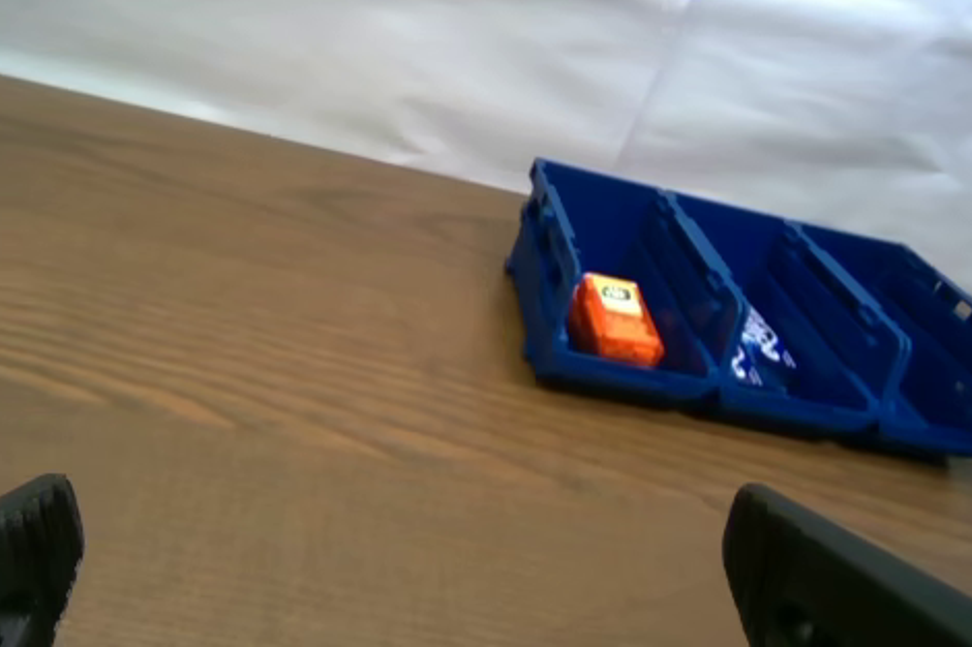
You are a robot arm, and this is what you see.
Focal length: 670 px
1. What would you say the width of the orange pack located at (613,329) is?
Approximately 5 cm.
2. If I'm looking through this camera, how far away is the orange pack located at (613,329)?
Approximately 38 cm.
